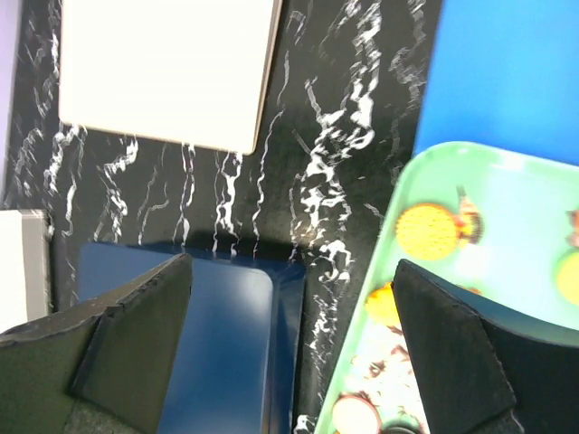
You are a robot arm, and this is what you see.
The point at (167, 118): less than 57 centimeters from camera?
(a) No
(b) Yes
b
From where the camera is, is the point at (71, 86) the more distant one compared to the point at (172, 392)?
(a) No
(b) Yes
b
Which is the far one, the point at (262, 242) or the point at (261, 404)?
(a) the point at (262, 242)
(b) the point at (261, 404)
a
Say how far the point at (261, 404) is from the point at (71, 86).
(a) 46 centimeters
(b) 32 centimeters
a
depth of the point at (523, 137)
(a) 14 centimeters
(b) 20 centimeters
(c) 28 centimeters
c
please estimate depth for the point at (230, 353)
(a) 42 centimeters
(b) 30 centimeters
b
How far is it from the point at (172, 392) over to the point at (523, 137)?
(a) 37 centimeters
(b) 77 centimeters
a
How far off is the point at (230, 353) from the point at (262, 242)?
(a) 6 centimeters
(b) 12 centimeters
b
